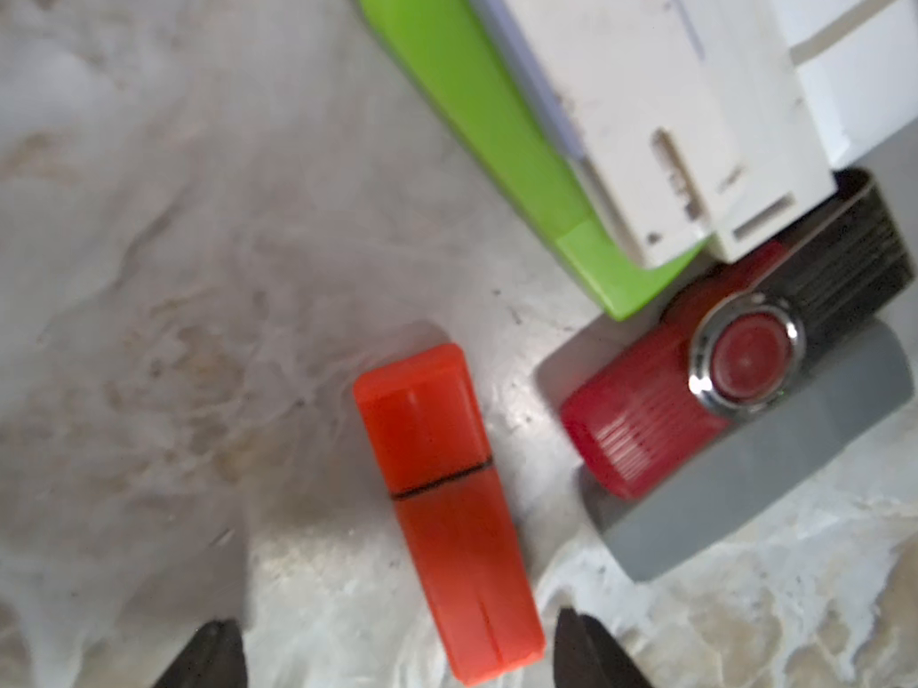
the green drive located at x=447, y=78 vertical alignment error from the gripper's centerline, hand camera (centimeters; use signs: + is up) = +7.8
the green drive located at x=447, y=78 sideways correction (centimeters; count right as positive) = +0.5
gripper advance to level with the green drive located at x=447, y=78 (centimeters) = 1.1
